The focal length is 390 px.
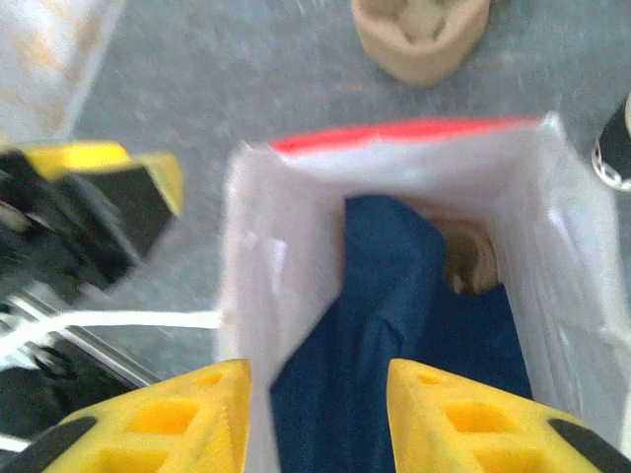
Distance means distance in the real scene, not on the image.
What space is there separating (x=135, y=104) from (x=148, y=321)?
288 mm

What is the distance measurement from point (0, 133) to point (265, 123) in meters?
0.404

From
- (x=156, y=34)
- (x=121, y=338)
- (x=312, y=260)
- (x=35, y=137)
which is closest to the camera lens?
(x=312, y=260)

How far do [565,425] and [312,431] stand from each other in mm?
156

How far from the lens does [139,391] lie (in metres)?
0.073

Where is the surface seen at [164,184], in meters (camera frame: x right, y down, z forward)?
(-0.090, -0.028, 0.223)

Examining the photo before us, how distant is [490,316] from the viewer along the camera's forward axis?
0.289 meters

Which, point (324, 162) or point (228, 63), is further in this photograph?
point (228, 63)

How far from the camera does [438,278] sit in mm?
262

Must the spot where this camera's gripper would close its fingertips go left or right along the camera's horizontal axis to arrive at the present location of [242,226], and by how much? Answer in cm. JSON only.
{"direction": "left", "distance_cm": 3.2}

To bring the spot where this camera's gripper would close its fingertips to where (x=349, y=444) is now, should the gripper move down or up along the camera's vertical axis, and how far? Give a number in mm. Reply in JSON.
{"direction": "down", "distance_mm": 81}

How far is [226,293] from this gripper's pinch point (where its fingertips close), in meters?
0.069

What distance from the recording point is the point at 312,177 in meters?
0.182

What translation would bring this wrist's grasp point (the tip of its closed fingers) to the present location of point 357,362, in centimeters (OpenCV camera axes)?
(2.3, 4.3, 13.9)

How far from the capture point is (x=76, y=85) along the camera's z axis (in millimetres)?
557

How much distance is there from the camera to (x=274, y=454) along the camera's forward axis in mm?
172

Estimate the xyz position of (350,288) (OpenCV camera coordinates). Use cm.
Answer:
(2.0, 3.5, 24.7)

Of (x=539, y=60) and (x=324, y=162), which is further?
(x=539, y=60)

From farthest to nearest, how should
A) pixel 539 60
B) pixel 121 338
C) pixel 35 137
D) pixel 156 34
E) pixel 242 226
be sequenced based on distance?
pixel 35 137
pixel 156 34
pixel 121 338
pixel 539 60
pixel 242 226

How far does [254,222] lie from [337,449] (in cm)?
13.2

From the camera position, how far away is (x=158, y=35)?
0.521 m

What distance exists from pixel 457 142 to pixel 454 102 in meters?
0.280

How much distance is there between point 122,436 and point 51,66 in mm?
697

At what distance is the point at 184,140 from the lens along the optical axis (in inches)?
19.00

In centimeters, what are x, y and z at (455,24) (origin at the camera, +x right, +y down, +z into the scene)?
(11.0, -17.0, 31.1)

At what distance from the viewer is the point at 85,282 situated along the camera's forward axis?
206 mm

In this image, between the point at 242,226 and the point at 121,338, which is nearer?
the point at 242,226
